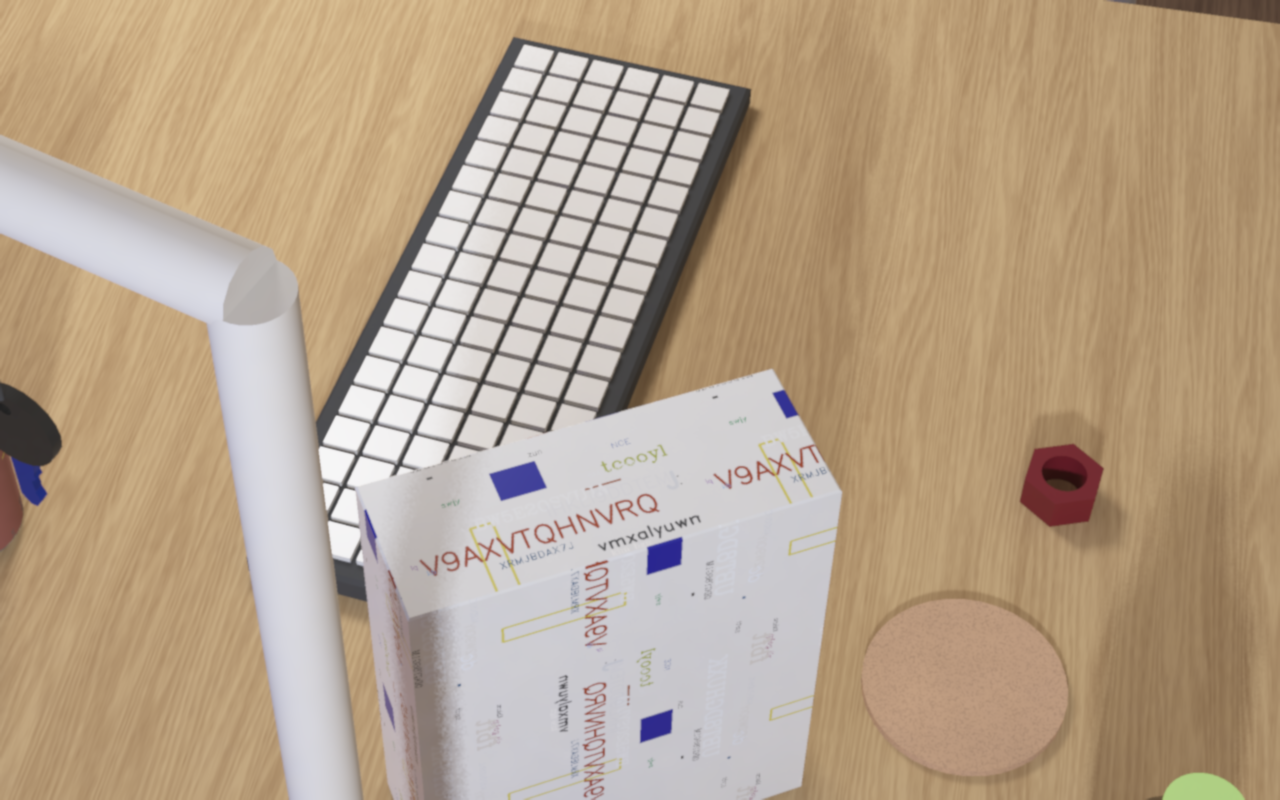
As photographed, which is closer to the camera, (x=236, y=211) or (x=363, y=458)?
(x=363, y=458)

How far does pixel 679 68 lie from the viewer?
1259 millimetres

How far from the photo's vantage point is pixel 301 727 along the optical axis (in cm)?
60.6

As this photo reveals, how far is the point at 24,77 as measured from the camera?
4.080 feet

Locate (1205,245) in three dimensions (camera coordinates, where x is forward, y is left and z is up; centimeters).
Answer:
(118.2, -28.1, 7.7)

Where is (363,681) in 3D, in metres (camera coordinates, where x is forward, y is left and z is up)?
(1.004, 0.117, -0.119)

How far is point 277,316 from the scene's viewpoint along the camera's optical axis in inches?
19.37

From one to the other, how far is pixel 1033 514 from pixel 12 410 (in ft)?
1.93

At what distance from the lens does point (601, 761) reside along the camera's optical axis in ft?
2.95

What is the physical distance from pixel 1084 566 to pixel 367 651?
31.6 cm

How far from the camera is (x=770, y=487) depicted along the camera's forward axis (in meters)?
0.83

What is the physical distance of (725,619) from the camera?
2.820 ft

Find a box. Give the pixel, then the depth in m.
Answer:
(606,606), 0.824 m

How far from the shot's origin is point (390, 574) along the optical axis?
0.80 metres

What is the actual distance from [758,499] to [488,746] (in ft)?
0.45

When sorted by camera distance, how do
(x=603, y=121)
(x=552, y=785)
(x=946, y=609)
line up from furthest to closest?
(x=603, y=121) > (x=946, y=609) > (x=552, y=785)

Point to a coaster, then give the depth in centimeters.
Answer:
(964,687), 100.4 centimeters

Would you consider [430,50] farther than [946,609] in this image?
Yes

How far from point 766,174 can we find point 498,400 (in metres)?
0.21
